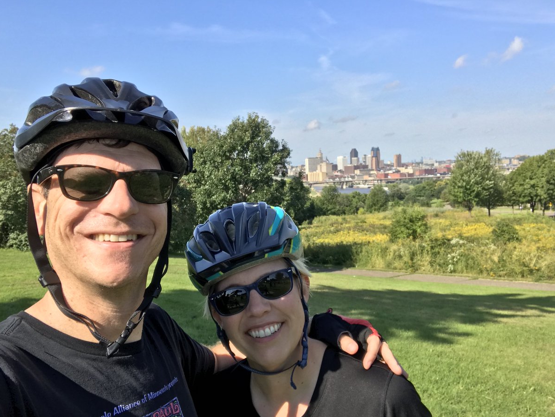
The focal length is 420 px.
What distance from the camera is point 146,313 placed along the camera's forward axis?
7.29 ft

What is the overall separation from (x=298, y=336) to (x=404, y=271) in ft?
61.7

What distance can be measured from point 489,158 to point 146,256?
156 feet

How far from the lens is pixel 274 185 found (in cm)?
2091

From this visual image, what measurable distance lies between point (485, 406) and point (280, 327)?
400 centimetres

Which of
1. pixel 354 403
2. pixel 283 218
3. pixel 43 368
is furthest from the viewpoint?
pixel 283 218

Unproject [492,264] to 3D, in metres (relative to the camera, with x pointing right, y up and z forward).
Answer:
(9.32, -2.45, 18.30)

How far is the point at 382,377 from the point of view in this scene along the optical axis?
1998mm

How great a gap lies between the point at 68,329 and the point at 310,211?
180ft

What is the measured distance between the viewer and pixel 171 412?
1.73m

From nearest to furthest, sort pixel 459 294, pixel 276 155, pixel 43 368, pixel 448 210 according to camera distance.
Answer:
1. pixel 43 368
2. pixel 459 294
3. pixel 276 155
4. pixel 448 210

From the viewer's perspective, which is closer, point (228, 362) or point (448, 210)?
point (228, 362)

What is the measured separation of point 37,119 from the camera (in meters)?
1.70

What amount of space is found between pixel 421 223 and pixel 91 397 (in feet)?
77.9

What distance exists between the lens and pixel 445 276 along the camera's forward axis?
60.3ft

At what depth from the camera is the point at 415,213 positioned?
24.1 meters

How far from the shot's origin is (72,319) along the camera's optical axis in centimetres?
165

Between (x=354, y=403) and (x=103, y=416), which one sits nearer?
(x=103, y=416)

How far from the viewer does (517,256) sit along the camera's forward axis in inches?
718

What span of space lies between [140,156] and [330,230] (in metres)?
31.8

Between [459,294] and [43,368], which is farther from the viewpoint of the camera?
[459,294]

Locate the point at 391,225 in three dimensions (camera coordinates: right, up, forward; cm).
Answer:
(712, -105, 2629)

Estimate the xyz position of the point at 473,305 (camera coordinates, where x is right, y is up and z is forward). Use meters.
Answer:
(5.21, -2.59, 11.23)
